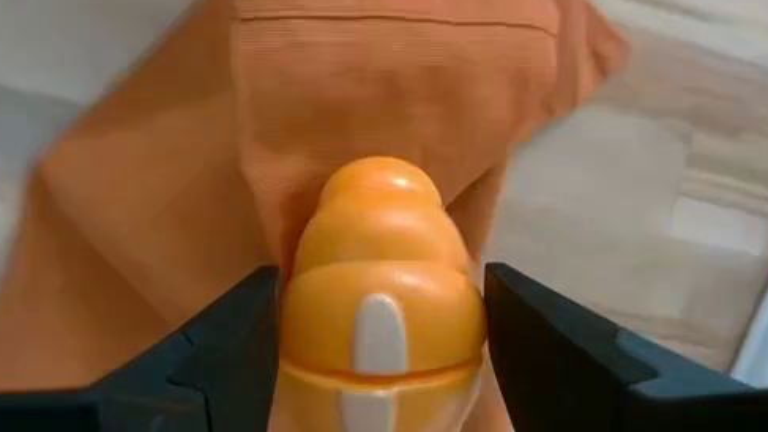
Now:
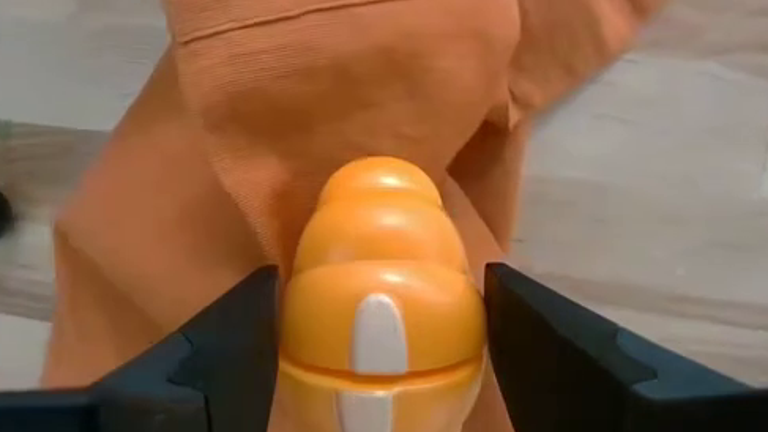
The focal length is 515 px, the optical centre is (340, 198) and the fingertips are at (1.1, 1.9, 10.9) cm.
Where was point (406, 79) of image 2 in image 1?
[446, 97]
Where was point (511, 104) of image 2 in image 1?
[518, 134]
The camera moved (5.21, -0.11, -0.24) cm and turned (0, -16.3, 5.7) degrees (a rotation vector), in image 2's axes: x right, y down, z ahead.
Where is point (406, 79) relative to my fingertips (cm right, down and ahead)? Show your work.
In image 1: (446, 97)
Lens distortion: small
Without the rotation = (446, 97) rotated by (0, 16.3, -5.7) degrees = (600, 67)
Disparity in x = 600 - 406 = 194 px
Pixels from centre = 600 - 340 = 260 px
Depth = (focal length * move right - pixels from centre * move ahead) / disparity = (515 * 5.21 - 260 * (-0.24)) / 194 = (2683.15 - (-62.4)) / 194 = 2745.55 / 194 = 14.2 cm
Right of the camera = (x - centre x) * depth / focal length = (406 - 340) * 14.2 / 515 = 1.8 cm
Down from the camera = (y - centre y) * depth / focal length = (79 - 198) * 14.2 / 515 = -3.3 cm
From the fingertips = (right, down, depth) - fingertips = (1.8, -3.3, 14.2) - (1.1, 1.9, 10.9) = (0.7, -5.2, 3.3) cm
If I closed now, would that point be between the fingertips? no
